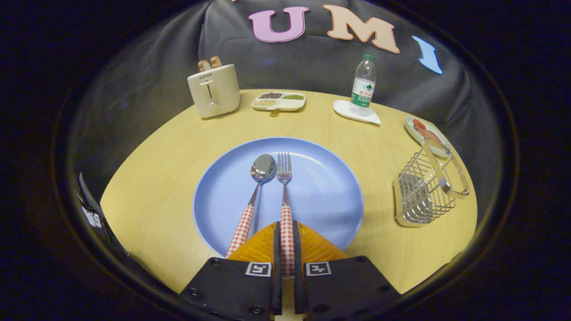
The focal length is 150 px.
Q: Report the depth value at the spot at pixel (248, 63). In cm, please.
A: Measured from the camera, the spot at pixel (248, 63) is 53.1 centimeters away.
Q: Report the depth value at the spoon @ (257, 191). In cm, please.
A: Measured from the camera, the spoon @ (257, 191) is 18.9 centimeters away.
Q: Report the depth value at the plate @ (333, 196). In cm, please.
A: Measured from the camera, the plate @ (333, 196) is 18.5 centimeters away.
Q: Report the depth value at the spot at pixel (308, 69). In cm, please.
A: Measured from the camera, the spot at pixel (308, 69) is 51.8 centimeters away.
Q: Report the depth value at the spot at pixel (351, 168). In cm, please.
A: Measured from the camera, the spot at pixel (351, 168) is 23.5 centimeters away.
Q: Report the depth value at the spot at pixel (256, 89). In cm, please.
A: Measured from the camera, the spot at pixel (256, 89) is 60.2 centimeters away.
